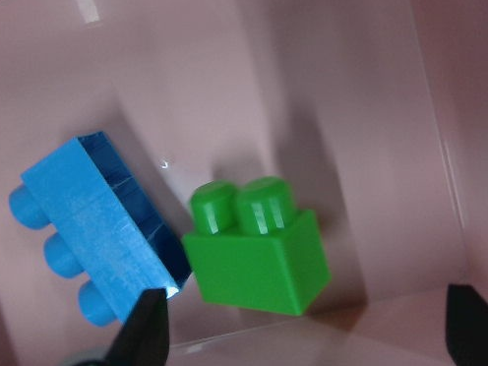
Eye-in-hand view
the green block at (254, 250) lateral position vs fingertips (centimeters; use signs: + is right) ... -2.0
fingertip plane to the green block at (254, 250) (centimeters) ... 6.0
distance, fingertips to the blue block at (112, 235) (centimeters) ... 12.1
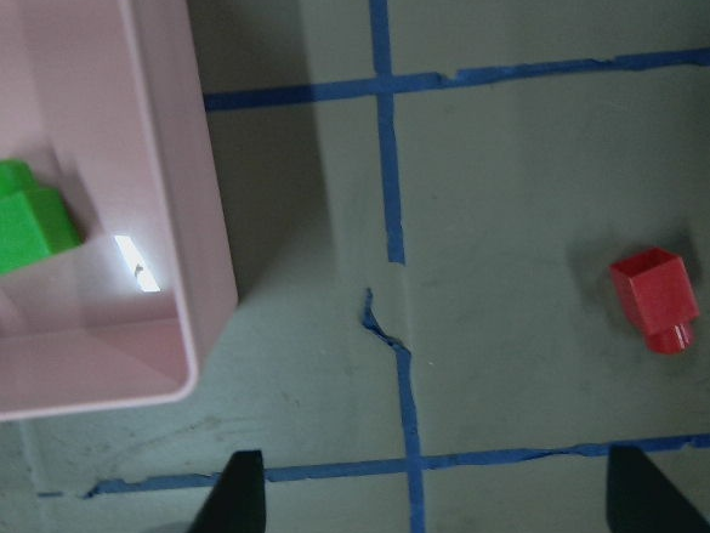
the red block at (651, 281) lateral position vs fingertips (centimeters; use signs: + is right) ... 13.2
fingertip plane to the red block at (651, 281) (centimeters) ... 15.7
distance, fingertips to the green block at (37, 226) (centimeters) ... 26.1
